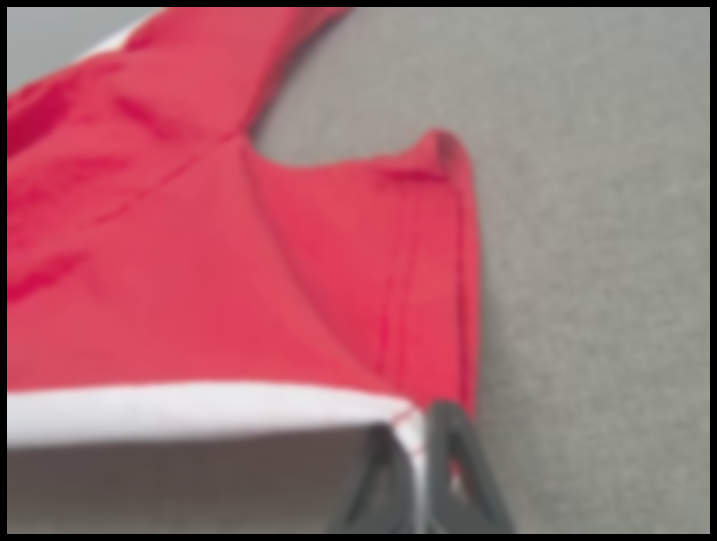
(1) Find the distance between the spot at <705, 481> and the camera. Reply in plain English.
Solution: Roughly 126 millimeters.
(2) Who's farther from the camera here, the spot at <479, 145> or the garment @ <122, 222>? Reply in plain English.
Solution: I'd go with the garment @ <122, 222>.
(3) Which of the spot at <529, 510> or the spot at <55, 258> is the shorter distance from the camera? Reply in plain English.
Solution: That's the spot at <529, 510>.
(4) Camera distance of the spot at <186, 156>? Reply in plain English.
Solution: The spot at <186, 156> sits about 282 millimeters away.
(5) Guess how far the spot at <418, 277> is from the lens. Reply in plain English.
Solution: 185 millimeters or so.
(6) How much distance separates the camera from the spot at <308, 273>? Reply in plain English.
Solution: Roughly 199 millimeters.
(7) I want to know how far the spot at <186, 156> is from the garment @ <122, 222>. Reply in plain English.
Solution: About 37 millimeters.
